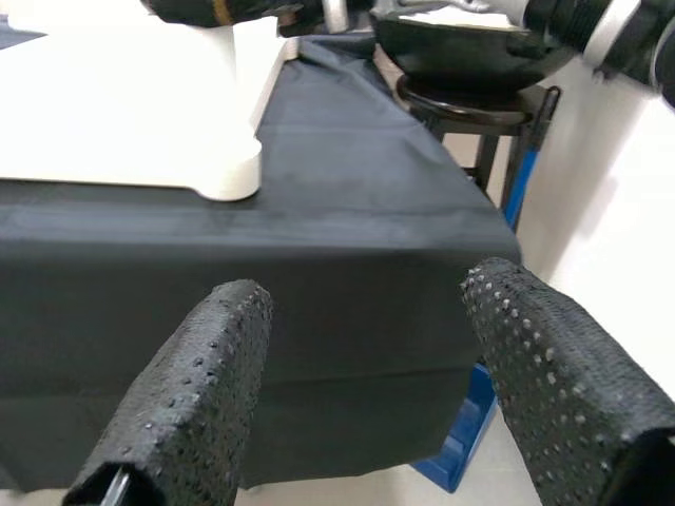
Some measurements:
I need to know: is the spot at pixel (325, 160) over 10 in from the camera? yes
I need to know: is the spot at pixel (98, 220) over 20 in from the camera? no
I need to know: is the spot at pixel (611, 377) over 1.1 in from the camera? yes
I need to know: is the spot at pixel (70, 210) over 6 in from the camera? yes
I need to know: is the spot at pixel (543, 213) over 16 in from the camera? yes
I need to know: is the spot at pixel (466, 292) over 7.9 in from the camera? no
